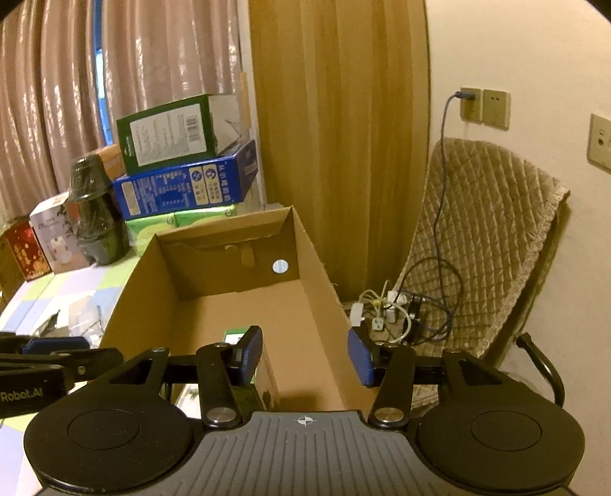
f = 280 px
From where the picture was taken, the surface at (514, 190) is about forty-three centimetres away.
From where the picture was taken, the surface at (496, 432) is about four centimetres away.
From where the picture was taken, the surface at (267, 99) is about sixty-two centimetres away.
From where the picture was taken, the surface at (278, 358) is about thirty-four centimetres away.
